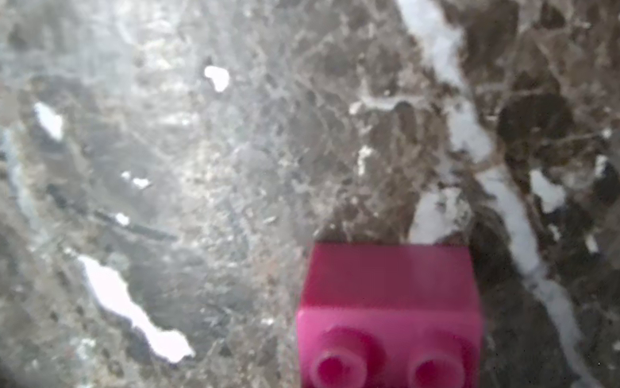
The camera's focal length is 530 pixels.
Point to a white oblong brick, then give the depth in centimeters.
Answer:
I'd need a view that shows the white oblong brick, and this one doesn't.
How much distance separates the camera from the surface at (587,340)? A rough figure will do.
Answer:
11 centimetres
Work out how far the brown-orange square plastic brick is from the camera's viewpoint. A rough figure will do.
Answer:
This photo doesn't show any brown-orange square plastic brick.
Give a pixel on the pink brick, and its distance along the optical axis in centimeters.
Answer:
(390,312), 9 centimetres
